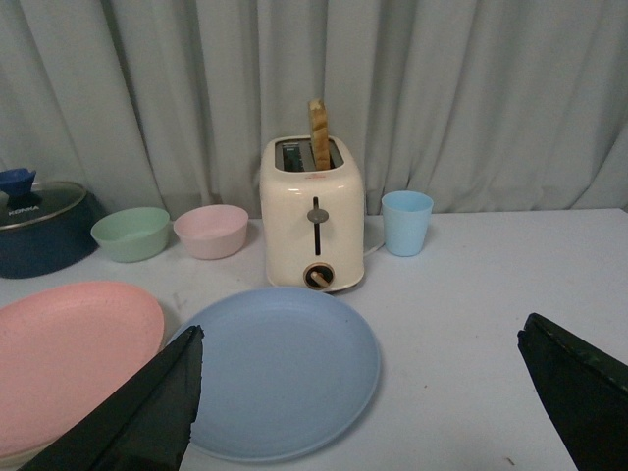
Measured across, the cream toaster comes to 5 inches.
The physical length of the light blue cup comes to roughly 4 inches.
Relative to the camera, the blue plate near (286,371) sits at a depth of 16 inches.
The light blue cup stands 3 inches high.
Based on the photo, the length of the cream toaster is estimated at 7 inches.
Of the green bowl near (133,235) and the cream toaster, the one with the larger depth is the green bowl.
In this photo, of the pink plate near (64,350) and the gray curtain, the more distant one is the gray curtain.
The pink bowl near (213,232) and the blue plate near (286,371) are 13 inches apart.
